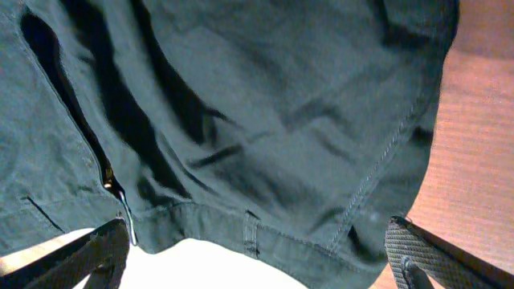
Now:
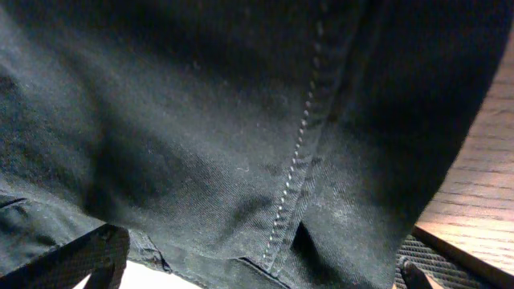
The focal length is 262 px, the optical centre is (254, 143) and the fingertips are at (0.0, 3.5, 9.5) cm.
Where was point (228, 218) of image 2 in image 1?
[317, 218]
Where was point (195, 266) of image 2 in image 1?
[280, 251]
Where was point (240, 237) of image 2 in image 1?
[324, 228]
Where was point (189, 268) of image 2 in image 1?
[275, 254]
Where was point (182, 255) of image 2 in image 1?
[275, 245]
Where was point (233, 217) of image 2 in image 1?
[322, 217]
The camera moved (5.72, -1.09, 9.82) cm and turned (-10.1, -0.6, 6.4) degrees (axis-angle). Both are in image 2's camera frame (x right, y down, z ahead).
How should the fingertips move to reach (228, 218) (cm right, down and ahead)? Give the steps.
In image 1: (317, 218)
Lens distortion: small
Without the rotation = (317, 218) rotated by (10.1, 0.6, -6.4) degrees = (323, 163)
Disparity in x = 323 - 228 = 95 px
Pixels from centre = 323 - 254 = 69 px
Depth = (focal length × move right - pixels from centre × move ahead) / disparity = (262 × 5.72 - 69 × 9.82) / 95 = (1498.64 - 677.58) / 95 = 821.06 / 95 = 8.6 cm
Right of the camera = (x - centre x) × depth / focal length = (228 - 254) × 8.6 / 262 = -0.9 cm
Down from the camera = (y - centre y) × depth / focal length = (218 - 143) × 8.6 / 262 = 2.5 cm
Offset = (right, down, depth) - fingertips = (-0.9, 2.5, 8.6) - (0.0, 3.5, 9.5) = (-0.9, -1.0, -0.9) cm
If I closed now, would that point be between the fingertips? maybe
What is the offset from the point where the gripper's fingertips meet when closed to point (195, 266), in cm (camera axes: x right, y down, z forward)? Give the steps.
In image 1: (280, 251)
Lens distortion: small
Without the rotation = (280, 251) rotated by (10.1, 0.6, -6.4) degrees = (290, 197)
Disparity in x = 290 - 195 = 95 px
Pixels from centre = 290 - 254 = 36 px
Depth = (focal length × move right - pixels from centre × move ahead) / disparity = (262 × 5.72 - 36 × 9.82) / 95 = (1498.64 - 353.52) / 95 = 1145.12 / 95 = 12.1 cm
Right of the camera = (x - centre x) × depth / focal length = (195 - 254) × 12.1 / 262 = -2.7 cm
Down from the camera = (y - centre y) × depth / focal length = (266 - 143) × 12.1 / 262 = 5.7 cm
Offset = (right, down, depth) - fingertips = (-2.7, 5.7, 12.1) - (0.0, 3.5, 9.5) = (-2.7, 2.2, 2.6) cm
If I closed now, would that point be between the fingertips? no
